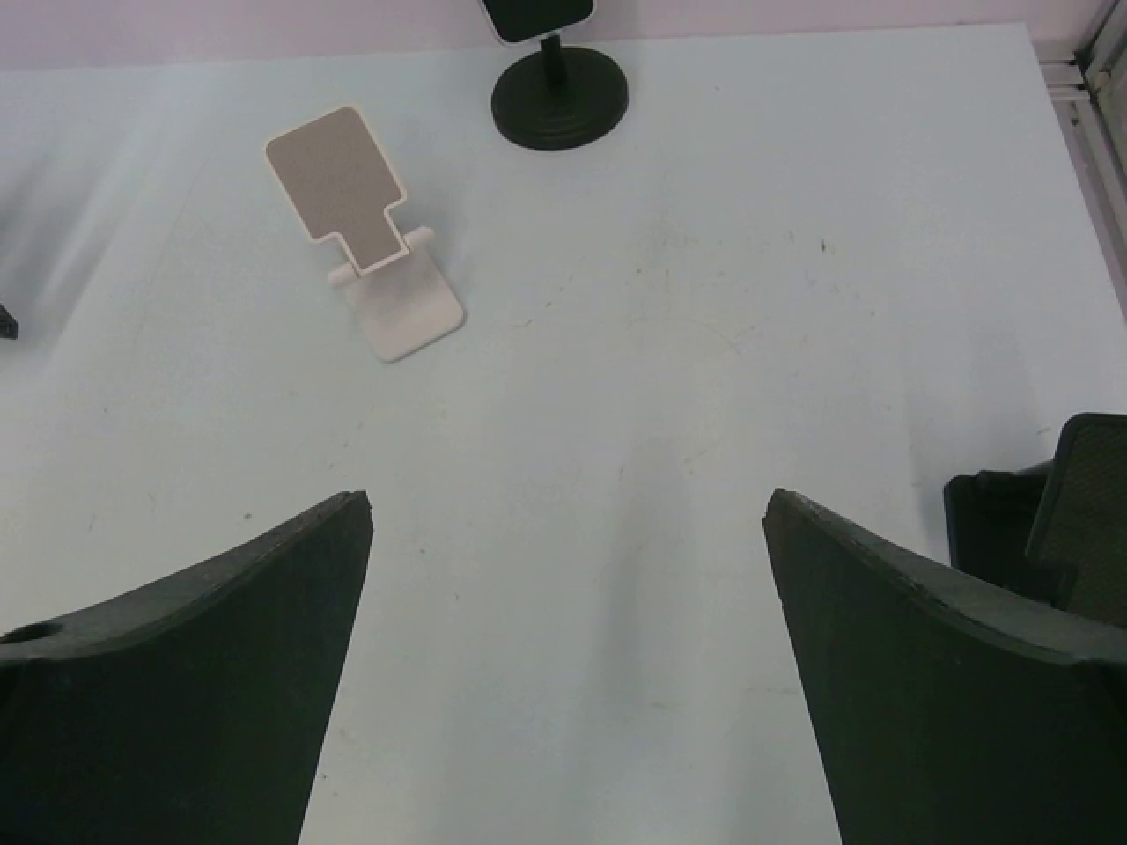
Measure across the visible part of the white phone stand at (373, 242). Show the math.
Physical size ≈ 14.7 cm
Edges: (313, 122), (424, 344)
Apparent size = √((424 - 313)² + (344 - 122)²) = 248 px
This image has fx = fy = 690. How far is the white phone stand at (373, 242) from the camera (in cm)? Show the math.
Depth = focal length × physical size / apparent size = 690 × 14.7 / 248 = 40.9 cm
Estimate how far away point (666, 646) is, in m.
0.352
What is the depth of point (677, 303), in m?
0.453
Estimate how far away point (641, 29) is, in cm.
57.9
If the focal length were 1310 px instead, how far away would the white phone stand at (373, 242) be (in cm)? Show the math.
Depth = focal length × physical size / apparent size = 1310 × 14.7 / 248 = 77.6 cm
